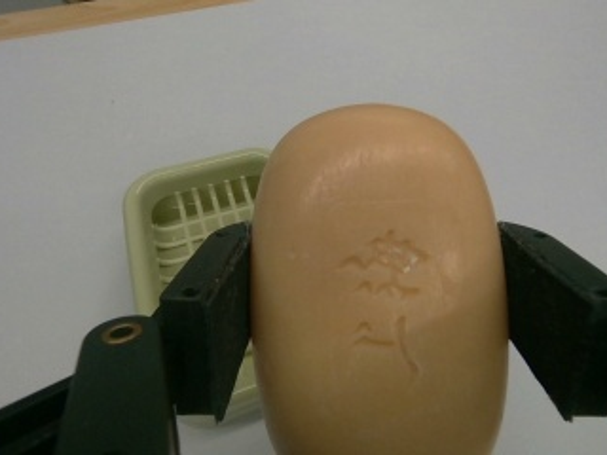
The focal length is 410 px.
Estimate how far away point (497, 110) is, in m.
0.295
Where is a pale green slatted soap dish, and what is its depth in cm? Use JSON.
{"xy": [190, 198], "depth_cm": 21.9}
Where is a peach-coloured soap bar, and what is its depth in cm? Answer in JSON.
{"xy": [378, 300], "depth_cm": 7.6}
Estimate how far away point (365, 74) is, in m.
0.306
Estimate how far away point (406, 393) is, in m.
0.074
